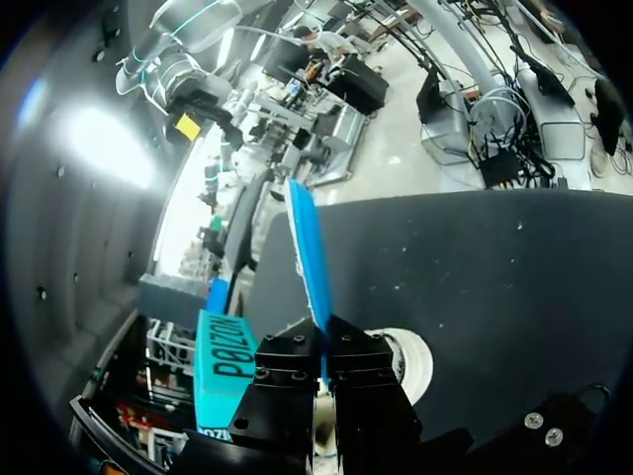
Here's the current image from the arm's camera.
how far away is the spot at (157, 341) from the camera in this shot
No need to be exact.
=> about 8 feet
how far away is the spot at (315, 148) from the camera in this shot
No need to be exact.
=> about 7 feet
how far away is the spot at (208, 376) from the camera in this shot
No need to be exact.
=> about 1 foot
